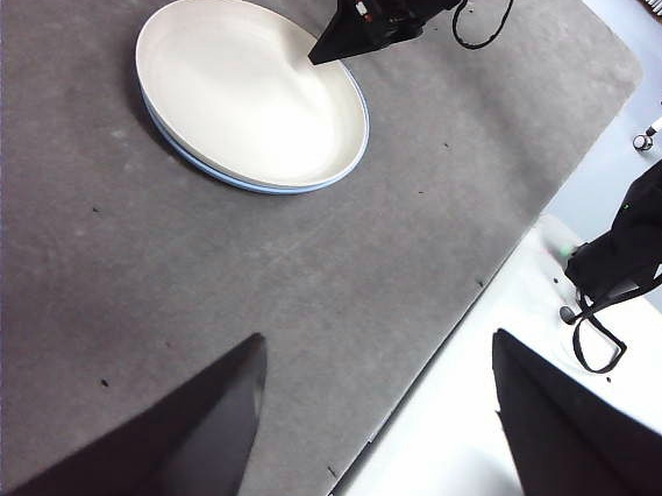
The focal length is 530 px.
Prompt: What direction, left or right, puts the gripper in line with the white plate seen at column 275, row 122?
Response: left

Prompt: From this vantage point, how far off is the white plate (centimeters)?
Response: around 48.5 cm

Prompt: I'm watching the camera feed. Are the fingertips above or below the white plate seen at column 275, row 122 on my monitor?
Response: below

